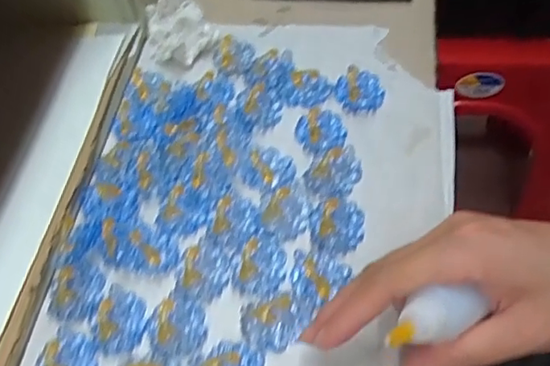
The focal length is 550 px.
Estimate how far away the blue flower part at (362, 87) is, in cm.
36.3
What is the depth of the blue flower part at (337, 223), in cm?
31.4
